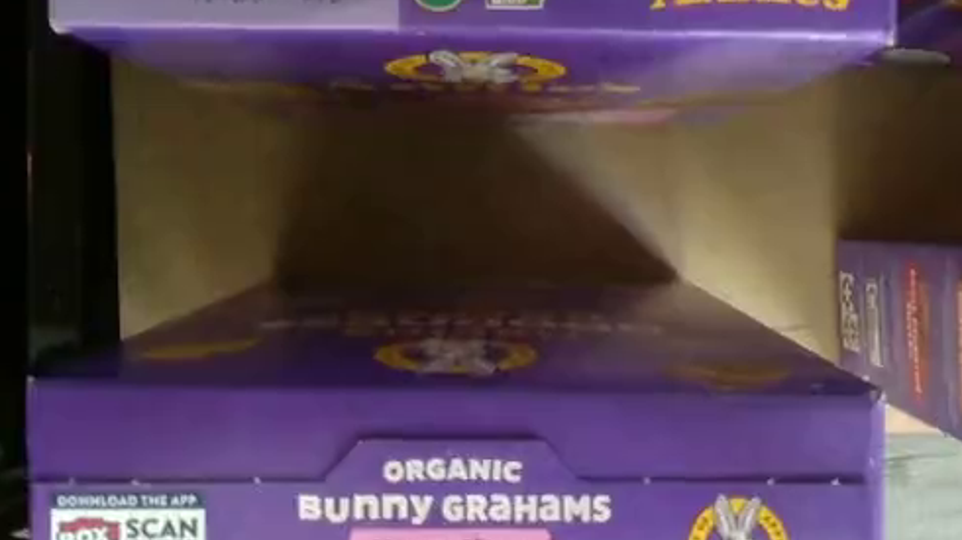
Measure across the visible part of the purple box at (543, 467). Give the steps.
Actual size ≈ 13.5 cm
Endpoints: (32, 467), (880, 467)
Apparent size = 880 - 32 = 848 px
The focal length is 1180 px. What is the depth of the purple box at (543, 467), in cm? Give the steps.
Distance = focal length · actual size / apparent size = 1180 · 13.5 / 848 = 18.8 cm
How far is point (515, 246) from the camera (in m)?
0.393
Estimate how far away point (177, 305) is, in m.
0.396
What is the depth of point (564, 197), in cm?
39.2
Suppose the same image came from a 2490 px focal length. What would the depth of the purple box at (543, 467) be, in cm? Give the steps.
Distance = focal length · actual size / apparent size = 2490 · 13.5 / 848 = 39.6 cm
